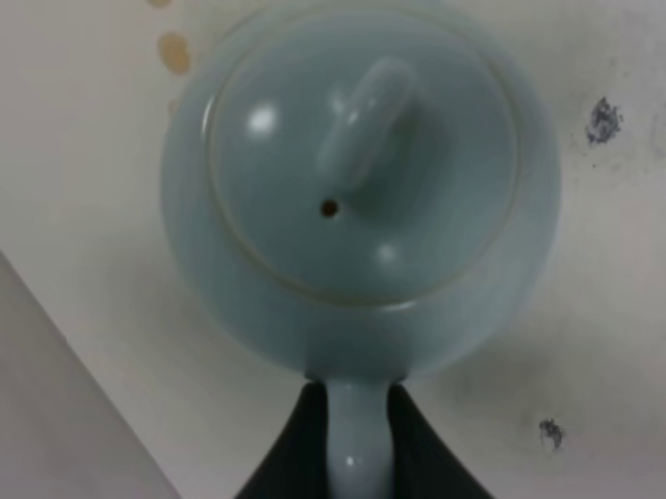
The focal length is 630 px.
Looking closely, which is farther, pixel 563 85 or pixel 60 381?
pixel 60 381

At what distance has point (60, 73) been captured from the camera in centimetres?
26.0

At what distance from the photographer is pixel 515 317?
215 mm

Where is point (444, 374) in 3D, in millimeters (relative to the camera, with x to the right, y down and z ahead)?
(40, 45, 236)

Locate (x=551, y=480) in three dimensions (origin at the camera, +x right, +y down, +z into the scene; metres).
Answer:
(0.078, 0.083, 0.234)

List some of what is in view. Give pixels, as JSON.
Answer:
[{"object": "teapot", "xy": [364, 156]}]

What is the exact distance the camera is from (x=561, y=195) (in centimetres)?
19.5

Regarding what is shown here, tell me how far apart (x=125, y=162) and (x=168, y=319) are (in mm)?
72

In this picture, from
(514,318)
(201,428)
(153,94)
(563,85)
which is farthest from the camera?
(201,428)

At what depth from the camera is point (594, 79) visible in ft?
0.590

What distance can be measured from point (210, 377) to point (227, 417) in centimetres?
2.1

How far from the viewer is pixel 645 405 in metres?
0.208

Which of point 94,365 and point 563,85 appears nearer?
point 563,85

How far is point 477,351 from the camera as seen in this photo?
22.6 centimetres

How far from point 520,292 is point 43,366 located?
0.254 metres

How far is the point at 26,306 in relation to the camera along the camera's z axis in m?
0.326

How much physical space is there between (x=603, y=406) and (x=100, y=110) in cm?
22.0

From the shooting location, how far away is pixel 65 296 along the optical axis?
0.311 m
